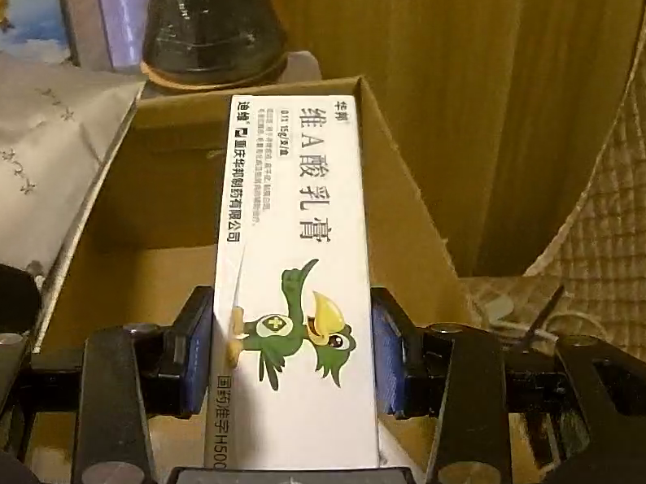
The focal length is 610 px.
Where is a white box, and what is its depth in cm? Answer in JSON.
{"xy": [290, 403], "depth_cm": 11.6}
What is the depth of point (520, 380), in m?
0.084
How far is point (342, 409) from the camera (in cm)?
11.5
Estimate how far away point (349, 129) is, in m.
0.162
